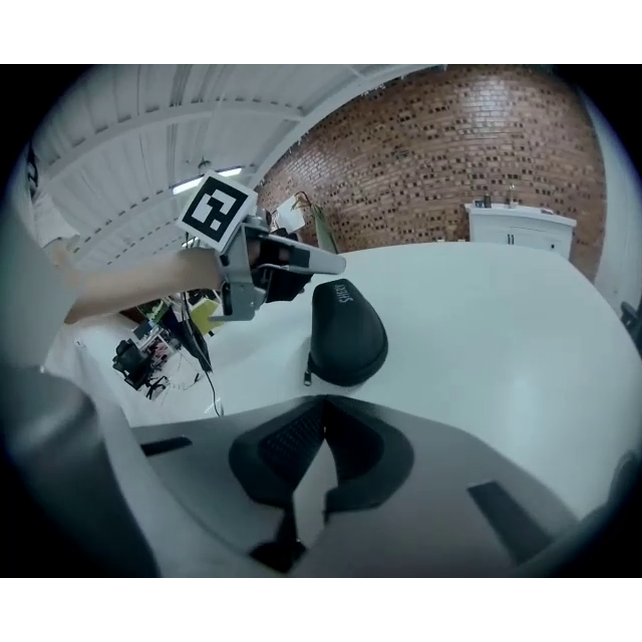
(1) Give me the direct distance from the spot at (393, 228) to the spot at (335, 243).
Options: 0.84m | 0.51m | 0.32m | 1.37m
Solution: 0.84m
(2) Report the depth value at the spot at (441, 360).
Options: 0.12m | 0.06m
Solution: 0.12m
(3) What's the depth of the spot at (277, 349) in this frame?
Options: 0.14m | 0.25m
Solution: 0.25m
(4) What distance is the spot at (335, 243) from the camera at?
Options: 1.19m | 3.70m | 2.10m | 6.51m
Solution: 2.10m
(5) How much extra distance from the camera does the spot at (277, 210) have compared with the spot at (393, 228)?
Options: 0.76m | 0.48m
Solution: 0.48m
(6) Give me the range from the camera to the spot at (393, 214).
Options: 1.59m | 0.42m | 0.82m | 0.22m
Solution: 1.59m
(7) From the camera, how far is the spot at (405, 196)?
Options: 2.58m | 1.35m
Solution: 1.35m
